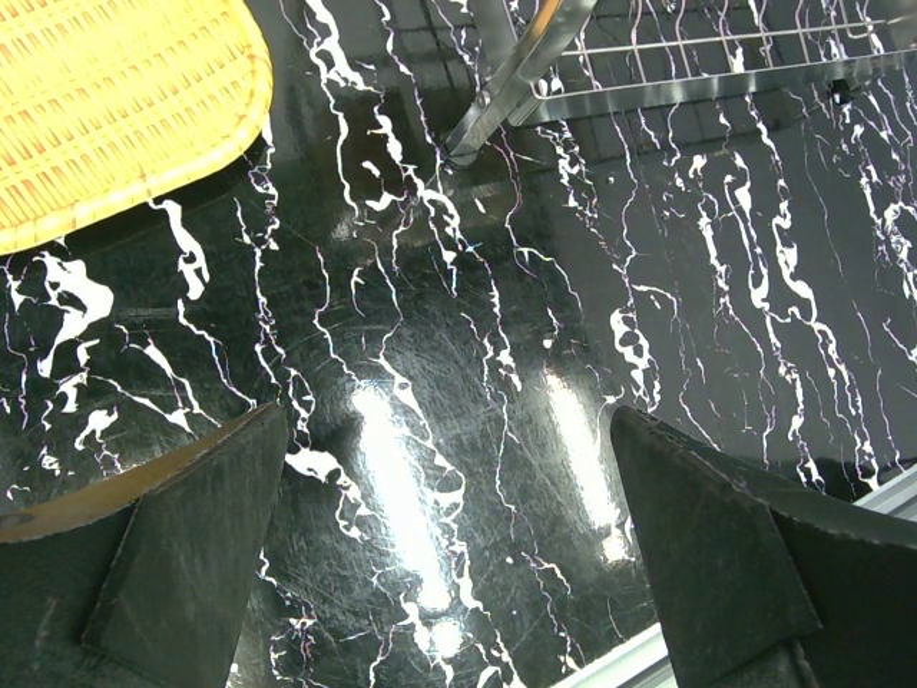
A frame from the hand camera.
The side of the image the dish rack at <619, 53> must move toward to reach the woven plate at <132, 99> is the left.
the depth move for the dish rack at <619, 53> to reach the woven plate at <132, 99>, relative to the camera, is closer
